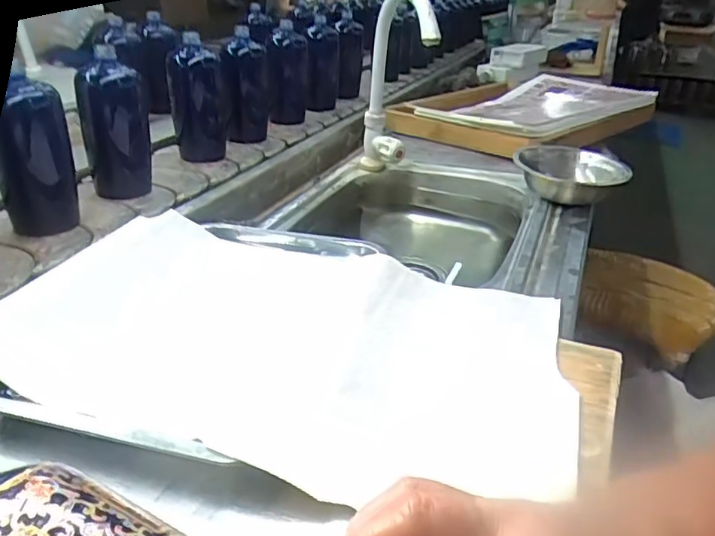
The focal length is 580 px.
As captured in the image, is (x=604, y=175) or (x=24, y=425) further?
(x=604, y=175)

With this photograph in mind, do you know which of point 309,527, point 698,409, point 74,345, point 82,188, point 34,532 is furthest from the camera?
point 698,409

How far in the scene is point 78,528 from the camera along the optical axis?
0.20 m

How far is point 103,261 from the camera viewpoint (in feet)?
2.10

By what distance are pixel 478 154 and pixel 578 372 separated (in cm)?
67.7

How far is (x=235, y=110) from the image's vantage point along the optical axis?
1.07 metres

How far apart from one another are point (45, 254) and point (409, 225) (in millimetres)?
525

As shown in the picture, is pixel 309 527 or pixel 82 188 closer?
pixel 309 527

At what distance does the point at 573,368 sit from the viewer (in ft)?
1.60

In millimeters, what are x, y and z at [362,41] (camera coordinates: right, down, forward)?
(12, -573, 1460)

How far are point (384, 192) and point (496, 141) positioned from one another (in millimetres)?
240

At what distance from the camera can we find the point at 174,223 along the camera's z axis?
70.2cm

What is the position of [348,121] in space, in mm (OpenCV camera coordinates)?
(-21, -320, 1262)

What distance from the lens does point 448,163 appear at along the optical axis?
3.447 ft

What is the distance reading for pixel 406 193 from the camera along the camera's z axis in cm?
104.6

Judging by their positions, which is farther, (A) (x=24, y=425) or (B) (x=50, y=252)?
(B) (x=50, y=252)

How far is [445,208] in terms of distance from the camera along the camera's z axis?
3.418 feet

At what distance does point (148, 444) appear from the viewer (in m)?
0.39

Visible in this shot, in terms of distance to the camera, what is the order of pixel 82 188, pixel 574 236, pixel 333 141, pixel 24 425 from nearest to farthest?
1. pixel 24 425
2. pixel 574 236
3. pixel 82 188
4. pixel 333 141

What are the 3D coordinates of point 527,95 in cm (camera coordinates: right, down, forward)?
(43.0, -43.6, 145.8)

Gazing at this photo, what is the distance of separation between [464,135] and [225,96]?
1.482 ft

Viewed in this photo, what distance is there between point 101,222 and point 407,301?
0.41m

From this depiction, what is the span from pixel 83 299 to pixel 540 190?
621 mm
